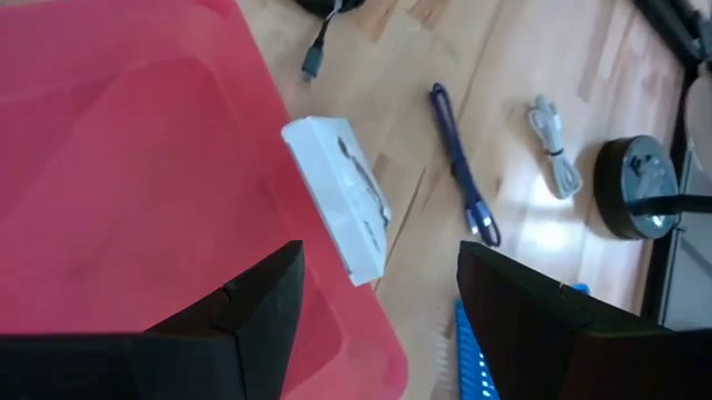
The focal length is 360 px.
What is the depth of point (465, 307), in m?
0.100
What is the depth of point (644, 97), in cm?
49.3
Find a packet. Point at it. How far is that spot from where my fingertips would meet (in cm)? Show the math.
Where the fingertips would meet: pixel (389, 258), depth ≈ 10.9 cm
Packet: pixel (339, 200), depth ≈ 17.1 cm
Forward = object depth - fingertip depth = 17.1 - 10.9 = 6.2 cm
Right of the fingertips ≈ -1.7 cm
Down from the fingertips ≈ -1.7 cm
Total distance = sqrt(forward^2 + right^2 + down^2) = sqrt(6.2^2 + (-1.7)^2 + (-1.7)^2) = 6.6 cm
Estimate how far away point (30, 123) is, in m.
0.196
